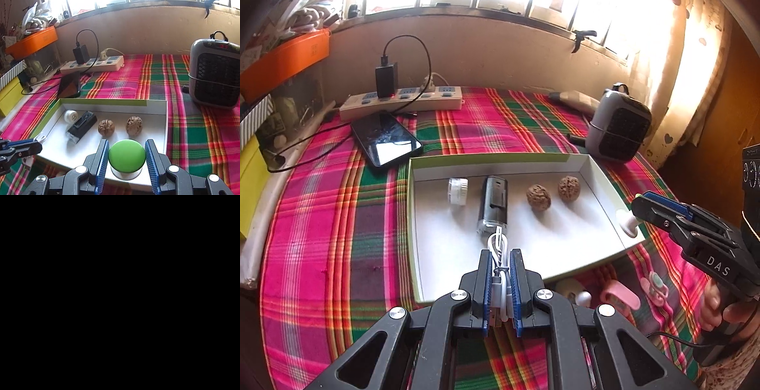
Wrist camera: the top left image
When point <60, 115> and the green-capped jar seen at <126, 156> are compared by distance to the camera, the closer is the green-capped jar seen at <126, 156>.
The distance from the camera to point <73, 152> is 21.7 cm.
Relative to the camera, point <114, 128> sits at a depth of 23.1 cm.
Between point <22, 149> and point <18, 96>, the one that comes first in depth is point <22, 149>.
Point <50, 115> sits 27.1 cm from the camera.
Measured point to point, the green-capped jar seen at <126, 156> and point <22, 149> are 14.3 cm apart.
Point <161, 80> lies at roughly 34.9 cm from the camera.
